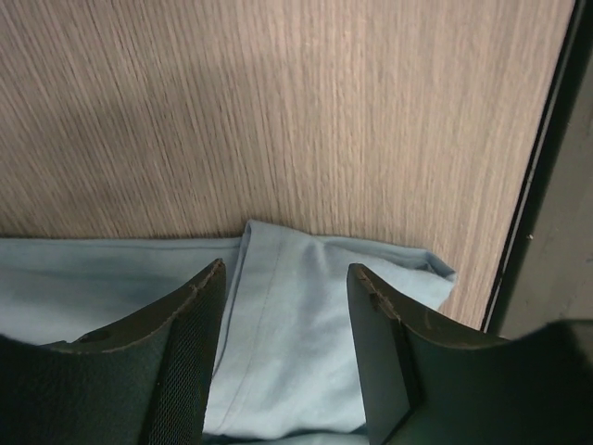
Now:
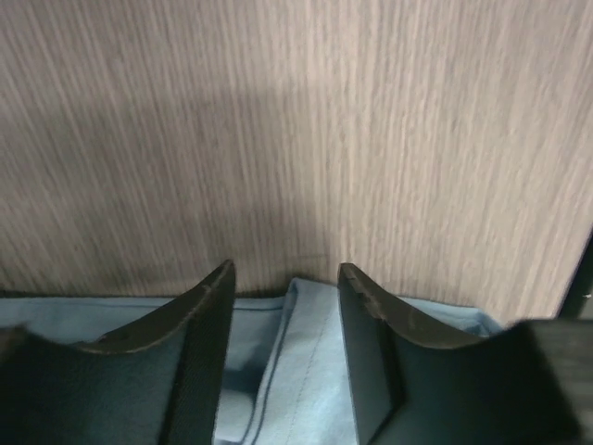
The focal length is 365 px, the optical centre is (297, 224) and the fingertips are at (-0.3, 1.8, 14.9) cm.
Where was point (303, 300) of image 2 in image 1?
[257, 237]
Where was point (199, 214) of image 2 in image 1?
[158, 162]
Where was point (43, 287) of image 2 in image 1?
[29, 230]
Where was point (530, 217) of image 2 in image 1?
[465, 161]
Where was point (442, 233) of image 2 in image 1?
[382, 177]
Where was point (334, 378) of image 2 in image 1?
[291, 311]
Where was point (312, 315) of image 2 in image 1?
[266, 251]
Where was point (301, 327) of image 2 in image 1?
[256, 262]
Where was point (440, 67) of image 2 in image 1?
[361, 22]
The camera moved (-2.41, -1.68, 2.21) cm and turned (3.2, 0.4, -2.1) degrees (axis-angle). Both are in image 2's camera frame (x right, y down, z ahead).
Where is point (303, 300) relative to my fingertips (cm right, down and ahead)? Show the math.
In image 1: (257, 237)
Lens distortion: small
Corrected for the turn = (257, 237) rotated by (-3.2, -0.4, 2.1) degrees = (253, 256)
Parallax in x = 253 - 303 = -50 px
Pixels from centre = 253 - 297 = -44 px
Depth = (focal length · move right - pixels from centre · move ahead) / parallax = (365 · (-2.41) - (-44) · 2.21) / (-50) = (-879.65 - (-97.24)) / (-50) = -782.41 / (-50) = 15.6 cm
Right of the camera = (x - centre x) · depth / focal length = (303 - 297) · 15.6 / 365 = 0.3 cm
Down from the camera = (y - centre y) · depth / focal length = (300 - 224) · 15.6 / 365 = 3.2 cm
From the fingertips = (right, down, depth) - fingertips = (0.3, 3.2, 15.6) - (-0.3, 1.8, 14.9) = (0.6, 1.4, 0.7) cm
Would closing now pinch that exact spot? maybe
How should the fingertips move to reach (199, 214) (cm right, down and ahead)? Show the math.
In image 1: (158, 162)
Lens distortion: small
Corrected for the turn = (158, 162) rotated by (-3.2, -0.4, 2.1) degrees = (158, 178)
Parallax in x = 158 - 199 = -41 px
Pixels from centre = 158 - 297 = -139 px
Depth = (focal length · move right - pixels from centre · move ahead) / parallax = (365 · (-2.41) - (-139) · 2.21) / (-41) = (-879.65 - (-307.19)) / (-41) = -572.46 / (-41) = 14.0 cm
Right of the camera = (x - centre x) · depth / focal length = (199 - 297) · 14.0 / 365 = -3.8 cm
Down from the camera = (y - centre y) · depth / focal length = (214 - 224) · 14.0 / 365 = -0.4 cm
From the fingertips = (right, down, depth) - fingertips = (-3.8, -0.4, 14.0) - (-0.3, 1.8, 14.9) = (-3.5, -2.2, -0.9) cm
Would closing now pinch that exact spot? no
